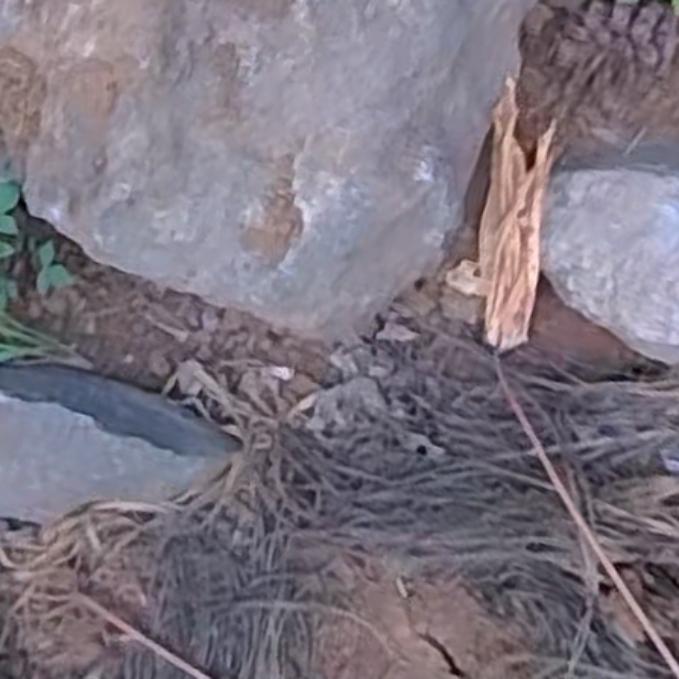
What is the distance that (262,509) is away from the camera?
55.5 cm

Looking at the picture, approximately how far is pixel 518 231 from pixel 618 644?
18.4 centimetres

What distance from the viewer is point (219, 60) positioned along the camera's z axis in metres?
0.43

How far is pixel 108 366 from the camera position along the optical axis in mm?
579

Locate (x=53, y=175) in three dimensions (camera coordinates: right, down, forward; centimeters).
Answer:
(-12.8, -7.3, 47.3)

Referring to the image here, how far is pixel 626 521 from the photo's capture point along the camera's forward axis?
0.51 m

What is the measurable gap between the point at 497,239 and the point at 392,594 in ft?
0.58

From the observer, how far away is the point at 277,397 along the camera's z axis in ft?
1.91

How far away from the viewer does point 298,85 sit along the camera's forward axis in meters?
0.44

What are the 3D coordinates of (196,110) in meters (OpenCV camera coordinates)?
(-0.058, -0.093, 0.434)

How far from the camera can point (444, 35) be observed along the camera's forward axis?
0.47 meters

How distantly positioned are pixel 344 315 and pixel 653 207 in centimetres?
16.1

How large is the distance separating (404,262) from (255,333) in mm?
134

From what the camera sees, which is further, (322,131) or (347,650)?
(347,650)

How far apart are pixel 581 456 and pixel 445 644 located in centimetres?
10.6

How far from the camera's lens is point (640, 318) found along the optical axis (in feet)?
1.71

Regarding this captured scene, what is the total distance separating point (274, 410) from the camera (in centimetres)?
57.7

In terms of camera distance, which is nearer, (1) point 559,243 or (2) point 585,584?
(2) point 585,584

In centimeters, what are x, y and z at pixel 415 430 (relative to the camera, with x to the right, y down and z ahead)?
(3.6, 4.4, 56.3)

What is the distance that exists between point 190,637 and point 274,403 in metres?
0.12

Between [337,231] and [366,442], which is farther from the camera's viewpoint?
[366,442]
